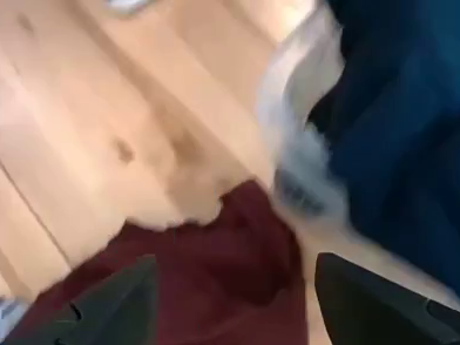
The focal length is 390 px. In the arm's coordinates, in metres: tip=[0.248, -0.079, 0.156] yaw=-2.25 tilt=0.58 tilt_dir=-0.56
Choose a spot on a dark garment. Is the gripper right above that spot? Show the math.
Dark garment: pixel (230, 265)
Spot straight below the gripper: (241, 287)
Gap right in the picture: about -0.008 m
Gap up in the picture: about 0.014 m
Picture right, in the arm's axes = (cos(yaw), sin(yaw)) = (cos(-2.25), sin(-2.25)) = (-0.628, -0.778)
Picture up, in the arm's axes = (-sin(yaw), cos(yaw)) = (0.778, -0.628)
Move = gap right * picture right + gap up * picture up = -0.008 * (-0.628, -0.778) + 0.014 * (0.778, -0.628) = (0.016, -0.003) m
Goal = tip + move = (0.248, -0.079) + (0.016, -0.003) = (0.264, -0.082) m
Distance to move = sqrt(0.016^2 + (-0.003)^2) = 0.016 m
Lined up (within 0.02 m)? 0.016 < 0.02, so yes
